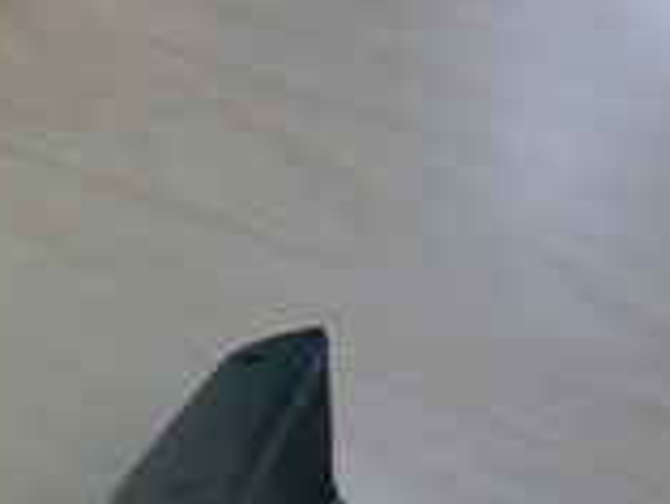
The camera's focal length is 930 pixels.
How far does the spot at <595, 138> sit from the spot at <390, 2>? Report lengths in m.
0.132
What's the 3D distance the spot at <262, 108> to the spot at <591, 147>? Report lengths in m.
0.117
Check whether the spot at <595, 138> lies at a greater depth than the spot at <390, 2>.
No.
